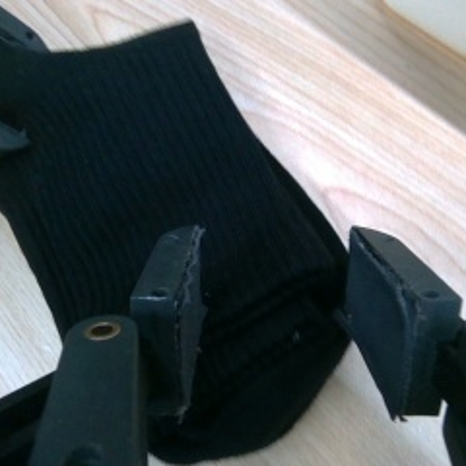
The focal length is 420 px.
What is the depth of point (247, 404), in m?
0.108
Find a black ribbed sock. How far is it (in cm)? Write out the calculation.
Position in the image: (146, 162)
Edges: (49, 303), (267, 154)
Apparent size = √((267 - 49)² + (303 - 154)²) = 264 px
True size ≈ 8.1 cm
Distance from the camera = focal length × true size / apparent size = 420 × 8.1 / 264 = 12.9 cm
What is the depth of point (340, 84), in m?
0.159
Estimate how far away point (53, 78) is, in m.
0.144
